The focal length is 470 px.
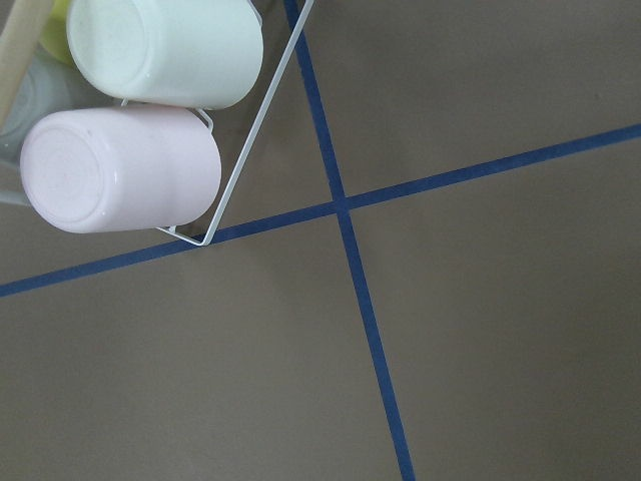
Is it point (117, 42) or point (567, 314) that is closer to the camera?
point (117, 42)

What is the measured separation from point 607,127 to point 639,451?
24.3 cm

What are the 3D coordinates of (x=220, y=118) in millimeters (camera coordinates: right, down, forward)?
(-80, -99, 370)

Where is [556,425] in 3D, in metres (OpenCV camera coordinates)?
(0.178, 0.138, 0.351)

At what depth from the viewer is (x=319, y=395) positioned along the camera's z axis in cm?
36.7

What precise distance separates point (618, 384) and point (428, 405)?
0.142 meters

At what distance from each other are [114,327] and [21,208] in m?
0.127

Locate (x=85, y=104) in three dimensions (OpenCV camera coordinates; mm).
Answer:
(-124, -73, 246)

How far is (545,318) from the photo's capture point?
1.152 feet

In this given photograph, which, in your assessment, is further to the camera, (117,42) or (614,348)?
(614,348)

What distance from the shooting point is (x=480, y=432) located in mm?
357

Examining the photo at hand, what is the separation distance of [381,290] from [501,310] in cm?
9.2

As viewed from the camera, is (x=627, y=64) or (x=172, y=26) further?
(x=627, y=64)

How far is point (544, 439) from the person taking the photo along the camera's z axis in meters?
0.352

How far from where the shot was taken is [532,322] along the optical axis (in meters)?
0.352

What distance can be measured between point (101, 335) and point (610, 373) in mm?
399

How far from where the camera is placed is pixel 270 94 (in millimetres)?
365

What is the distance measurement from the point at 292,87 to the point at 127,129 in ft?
0.568

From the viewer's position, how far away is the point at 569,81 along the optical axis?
0.347 meters

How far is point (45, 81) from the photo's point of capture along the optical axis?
0.228 m

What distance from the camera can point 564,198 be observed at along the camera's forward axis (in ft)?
1.144
